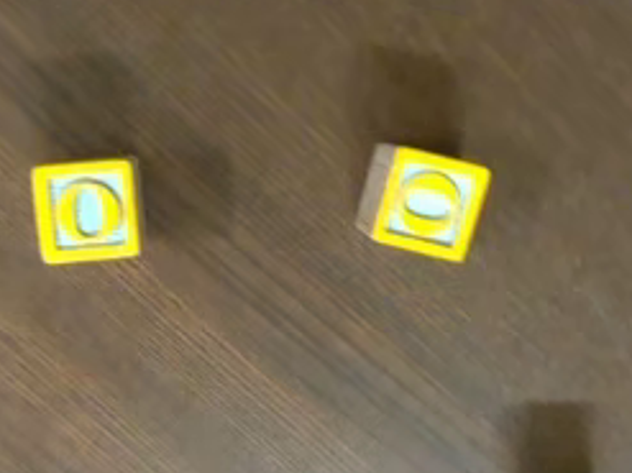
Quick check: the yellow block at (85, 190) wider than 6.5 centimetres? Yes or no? no
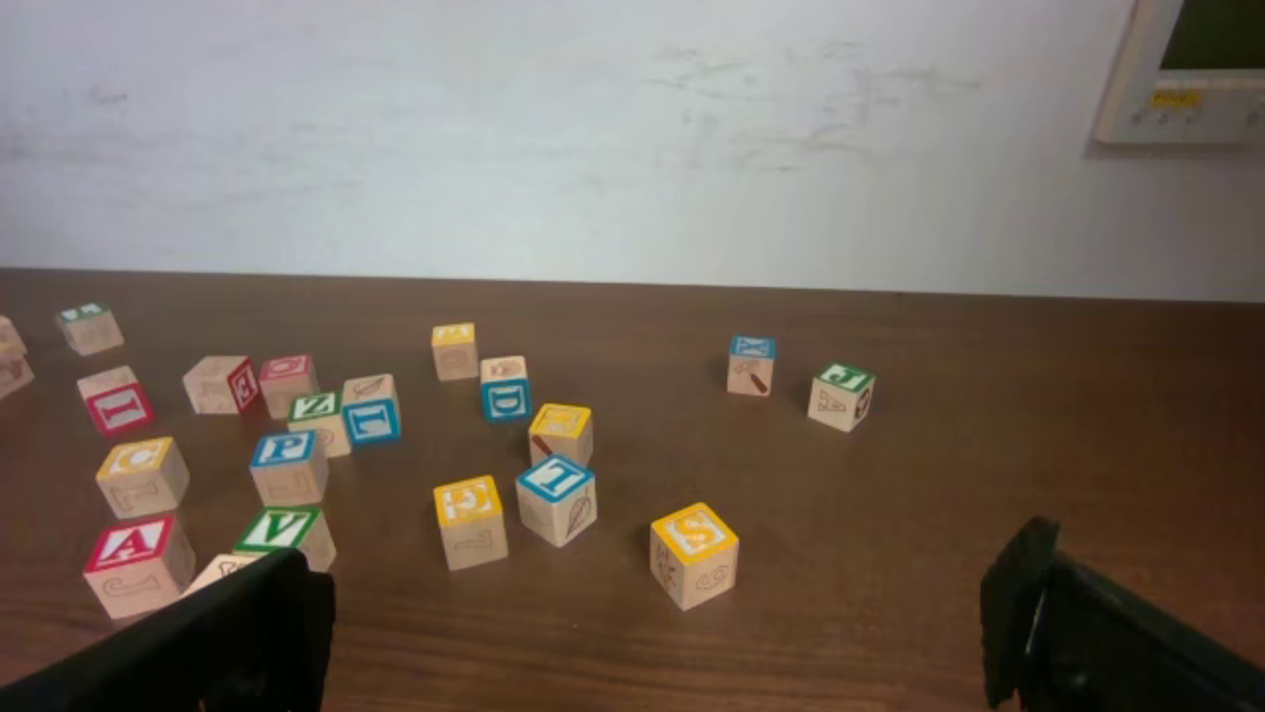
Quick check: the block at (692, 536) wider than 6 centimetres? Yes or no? no
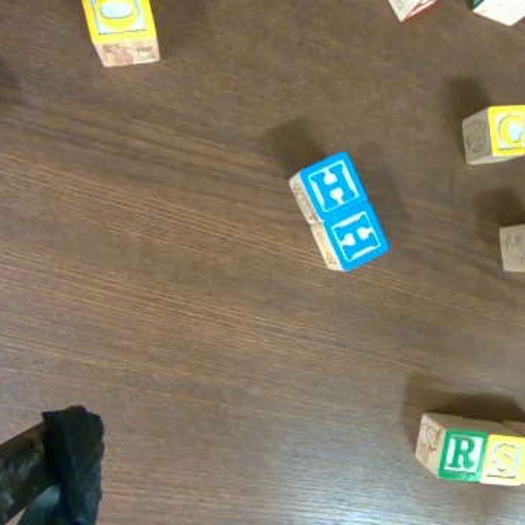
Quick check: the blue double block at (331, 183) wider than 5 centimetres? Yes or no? no
